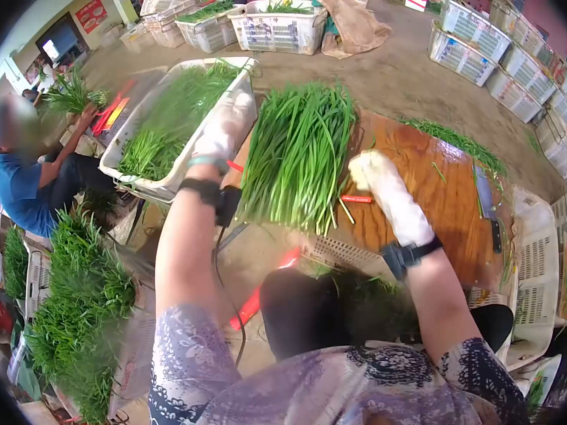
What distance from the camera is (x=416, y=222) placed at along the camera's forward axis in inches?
10.90

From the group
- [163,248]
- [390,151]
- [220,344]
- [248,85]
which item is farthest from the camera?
[248,85]

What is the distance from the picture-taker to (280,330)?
44.0 centimetres

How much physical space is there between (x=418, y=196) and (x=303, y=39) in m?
1.33

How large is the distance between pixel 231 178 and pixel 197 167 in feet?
0.73

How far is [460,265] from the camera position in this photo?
15.62 inches

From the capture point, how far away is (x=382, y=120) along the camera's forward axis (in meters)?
0.55

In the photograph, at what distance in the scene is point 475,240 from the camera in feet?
1.34

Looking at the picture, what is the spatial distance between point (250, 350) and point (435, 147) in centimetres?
94.3

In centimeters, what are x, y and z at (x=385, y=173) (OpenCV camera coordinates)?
(15.8, -6.1, 31.0)

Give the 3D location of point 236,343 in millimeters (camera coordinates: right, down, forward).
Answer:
(-181, 492, 705)

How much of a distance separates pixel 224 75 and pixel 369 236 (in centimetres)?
78.1

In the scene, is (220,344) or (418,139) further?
(418,139)

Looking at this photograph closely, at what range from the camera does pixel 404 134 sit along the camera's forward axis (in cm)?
52.2

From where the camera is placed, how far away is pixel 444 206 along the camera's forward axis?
0.45 metres

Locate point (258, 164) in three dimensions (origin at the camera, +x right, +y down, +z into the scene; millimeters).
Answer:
(-54, -101, 451)

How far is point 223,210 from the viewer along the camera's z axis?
0.34 meters

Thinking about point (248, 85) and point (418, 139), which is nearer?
point (418, 139)

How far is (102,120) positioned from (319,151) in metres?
1.03

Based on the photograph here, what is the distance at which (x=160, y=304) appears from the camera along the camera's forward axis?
21.9cm

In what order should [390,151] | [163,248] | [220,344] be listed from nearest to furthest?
[220,344] < [163,248] < [390,151]

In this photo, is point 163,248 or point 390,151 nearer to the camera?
point 163,248

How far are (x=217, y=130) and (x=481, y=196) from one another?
703 millimetres
